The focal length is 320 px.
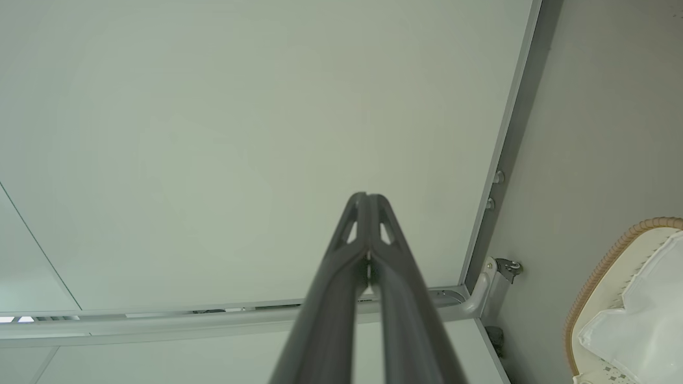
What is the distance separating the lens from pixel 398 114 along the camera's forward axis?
0.70 meters

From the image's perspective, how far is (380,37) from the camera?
1.999ft

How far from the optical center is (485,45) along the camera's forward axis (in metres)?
0.62

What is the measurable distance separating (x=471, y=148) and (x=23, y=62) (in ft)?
3.07

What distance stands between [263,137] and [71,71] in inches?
14.75

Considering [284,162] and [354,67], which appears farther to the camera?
[284,162]

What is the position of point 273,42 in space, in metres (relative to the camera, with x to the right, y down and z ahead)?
(-0.131, -0.289, 0.606)

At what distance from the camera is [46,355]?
2.692 feet

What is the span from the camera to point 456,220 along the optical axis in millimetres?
874

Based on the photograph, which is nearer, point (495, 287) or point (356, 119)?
point (356, 119)

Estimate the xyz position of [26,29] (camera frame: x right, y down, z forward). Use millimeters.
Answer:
(-570, -294, 558)

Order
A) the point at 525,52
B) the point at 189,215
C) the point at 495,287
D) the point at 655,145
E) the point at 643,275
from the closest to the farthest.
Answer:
the point at 643,275 < the point at 655,145 < the point at 525,52 < the point at 189,215 < the point at 495,287

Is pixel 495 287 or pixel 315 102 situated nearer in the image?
pixel 315 102

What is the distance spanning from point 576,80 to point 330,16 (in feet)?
1.62

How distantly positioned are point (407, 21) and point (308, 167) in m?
0.38

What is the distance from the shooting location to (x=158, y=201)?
0.78 meters

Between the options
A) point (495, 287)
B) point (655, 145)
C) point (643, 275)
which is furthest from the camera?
point (495, 287)

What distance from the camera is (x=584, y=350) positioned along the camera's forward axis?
442 millimetres

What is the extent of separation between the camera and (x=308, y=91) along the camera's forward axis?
65.9 cm

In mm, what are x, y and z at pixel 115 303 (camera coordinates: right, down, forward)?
(-662, 328, 964)

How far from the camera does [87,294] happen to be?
36.82 inches

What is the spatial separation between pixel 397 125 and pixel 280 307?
2.125ft

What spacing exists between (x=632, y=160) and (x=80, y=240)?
3.911 ft
